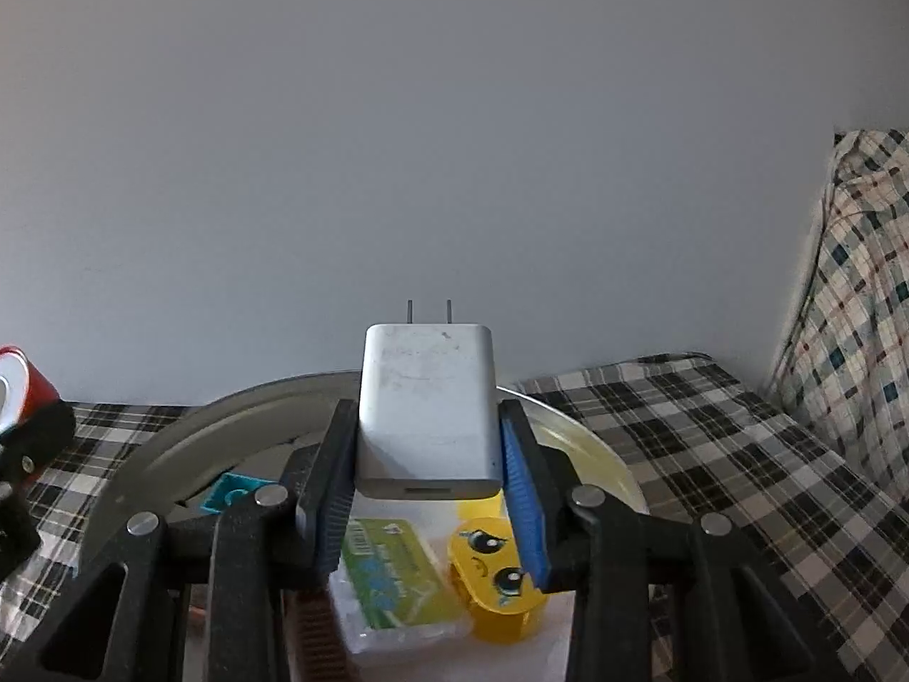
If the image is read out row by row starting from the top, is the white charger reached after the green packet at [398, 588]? no
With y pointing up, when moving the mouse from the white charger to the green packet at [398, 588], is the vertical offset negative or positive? negative
